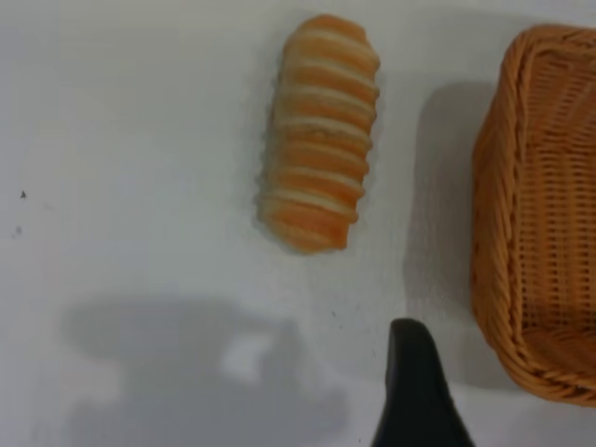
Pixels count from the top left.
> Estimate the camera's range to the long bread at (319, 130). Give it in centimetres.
32.8cm.
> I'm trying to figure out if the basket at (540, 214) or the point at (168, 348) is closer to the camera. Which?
I'd say the point at (168, 348).
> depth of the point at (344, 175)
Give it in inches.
I'd say 12.9in.
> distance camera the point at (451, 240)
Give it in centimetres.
Depth: 37.7cm.
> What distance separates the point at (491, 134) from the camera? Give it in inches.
13.3in or so.
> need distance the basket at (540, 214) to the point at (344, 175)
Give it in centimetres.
roughly 14.4cm
